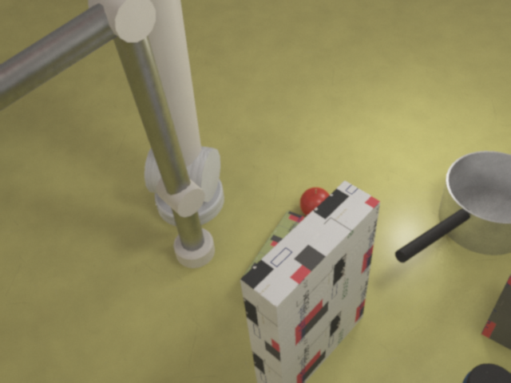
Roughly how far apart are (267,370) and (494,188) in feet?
1.96

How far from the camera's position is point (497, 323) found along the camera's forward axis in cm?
86.0

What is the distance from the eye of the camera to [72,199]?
115.9 cm

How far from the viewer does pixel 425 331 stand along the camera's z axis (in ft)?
3.00

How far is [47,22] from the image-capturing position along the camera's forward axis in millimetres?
1622

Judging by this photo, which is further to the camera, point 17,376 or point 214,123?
point 214,123

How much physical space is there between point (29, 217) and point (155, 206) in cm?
25.4

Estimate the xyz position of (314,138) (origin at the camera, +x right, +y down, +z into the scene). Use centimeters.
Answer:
(13.0, -11.6, 122.9)

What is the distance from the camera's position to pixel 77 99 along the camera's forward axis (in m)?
1.38

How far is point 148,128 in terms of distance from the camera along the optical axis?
2.564 feet

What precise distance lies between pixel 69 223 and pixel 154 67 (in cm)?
51.6

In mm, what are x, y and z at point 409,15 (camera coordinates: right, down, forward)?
(417, -475, 1519)

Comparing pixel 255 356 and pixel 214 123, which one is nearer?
pixel 255 356

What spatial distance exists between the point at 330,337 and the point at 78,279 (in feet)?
1.56

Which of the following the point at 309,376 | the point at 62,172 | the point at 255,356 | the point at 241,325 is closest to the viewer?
the point at 255,356

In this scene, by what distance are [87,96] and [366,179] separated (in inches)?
28.04

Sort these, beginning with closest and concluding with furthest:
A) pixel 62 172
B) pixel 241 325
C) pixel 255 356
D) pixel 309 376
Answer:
pixel 255 356
pixel 309 376
pixel 241 325
pixel 62 172

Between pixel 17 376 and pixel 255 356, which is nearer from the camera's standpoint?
pixel 255 356

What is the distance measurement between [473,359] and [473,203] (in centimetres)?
31.9

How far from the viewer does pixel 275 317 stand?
64.6 cm

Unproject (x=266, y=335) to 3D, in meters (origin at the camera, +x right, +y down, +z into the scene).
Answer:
(0.014, 0.181, 0.707)

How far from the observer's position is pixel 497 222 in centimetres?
93.0

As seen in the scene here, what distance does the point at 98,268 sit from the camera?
104.0 cm
